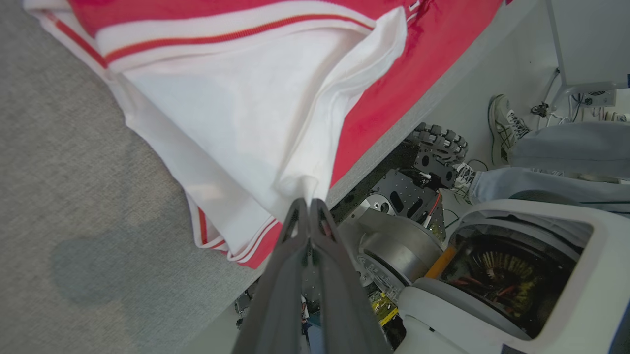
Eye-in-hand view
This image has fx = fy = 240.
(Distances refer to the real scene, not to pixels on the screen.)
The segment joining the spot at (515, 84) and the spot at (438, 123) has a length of 537 mm.
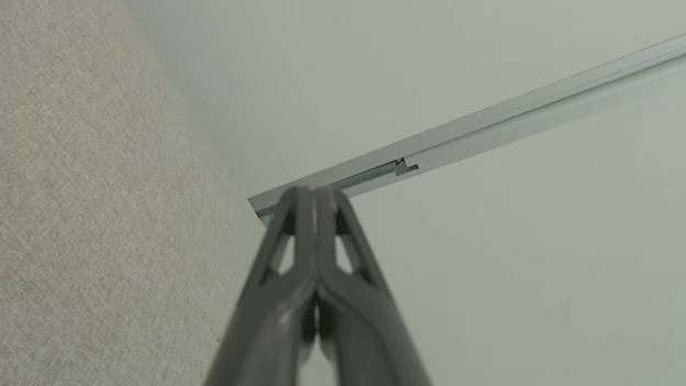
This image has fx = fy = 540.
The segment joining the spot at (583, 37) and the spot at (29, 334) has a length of 675 mm.
